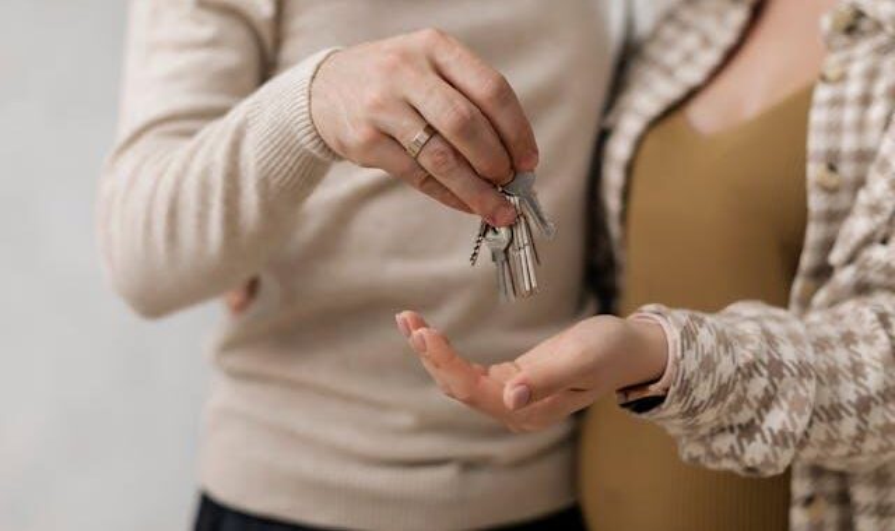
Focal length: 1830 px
Physically, the bunch of keys is about 6.9 cm in length.
At full length, the silver key located at column 520, row 253 measures close to 5.4 cm.
The distance separating the silver key located at column 520, row 253 and the bunch of keys located at column 516, row 241 is roughly 0.7 cm.
The bunch of keys is roughly 4.0 cm across.
The bunch of keys sits 97.4 cm from the camera.
